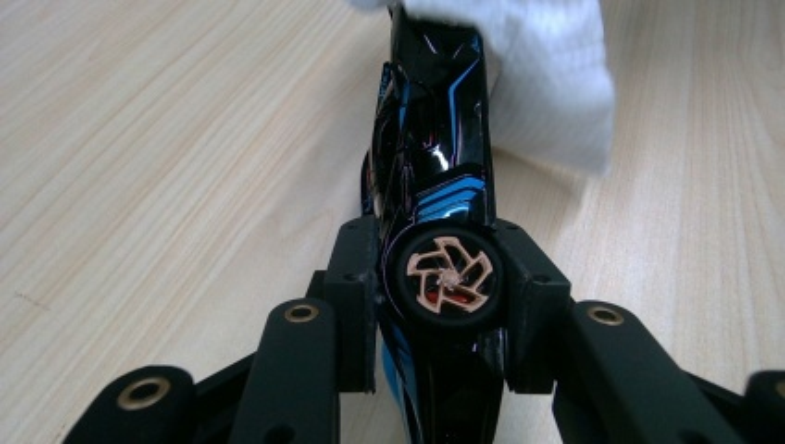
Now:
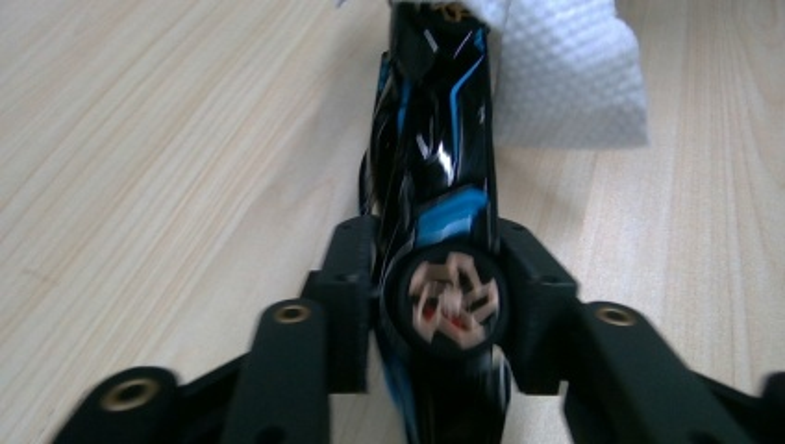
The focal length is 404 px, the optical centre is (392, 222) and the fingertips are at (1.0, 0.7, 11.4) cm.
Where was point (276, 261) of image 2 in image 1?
[272, 292]
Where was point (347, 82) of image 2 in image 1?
[351, 113]
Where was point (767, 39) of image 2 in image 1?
[774, 81]
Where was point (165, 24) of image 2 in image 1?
[176, 52]
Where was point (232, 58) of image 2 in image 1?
[239, 86]
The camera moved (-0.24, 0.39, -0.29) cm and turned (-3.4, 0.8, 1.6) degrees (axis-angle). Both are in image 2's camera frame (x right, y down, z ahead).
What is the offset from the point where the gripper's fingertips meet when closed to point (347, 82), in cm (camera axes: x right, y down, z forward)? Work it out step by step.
In image 1: (351, 113)
Lens distortion: small
With the camera's turn undone = (351, 113) rotated by (3.4, -0.8, -1.6) degrees = (341, 88)
Shift in x = 341 − 347 = -6 px, too small to triangulate
Estimated depth ≈ 19.6 cm
Right of the camera = (x − centre x) × depth ÷ focal length = (347 − 392) × 19.6 ÷ 404 = -2.2 cm
Down from the camera = (y − centre y) × depth ÷ focal length = (82 − 222) × 19.6 ÷ 404 = -6.8 cm
Offset = (right, down, depth) − fingertips = (-2.2, -6.8, 19.6) − (1.0, 0.7, 11.4) = (-3.2, -7.5, 8.2) cm
Is that point where the fingertips would close? no
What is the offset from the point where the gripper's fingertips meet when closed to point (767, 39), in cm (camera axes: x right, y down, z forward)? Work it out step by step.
In image 1: (774, 81)
Lens distortion: small
With the camera's turn undone = (774, 81) rotated by (3.4, -0.8, -1.6) degrees = (768, 45)
Shift in y = 45 − 39 = 6 px, too small to triangulate
Estimated depth ≈ 19.0 cm
Right of the camera ≈ 17.8 cm
Down from the camera ≈ -8.7 cm
Offset = (right, down, depth) − fingertips = (17.8, -8.7, 19.0) − (1.0, 0.7, 11.4) = (16.8, -9.4, 7.6) cm
Is that point where the fingertips would close? no
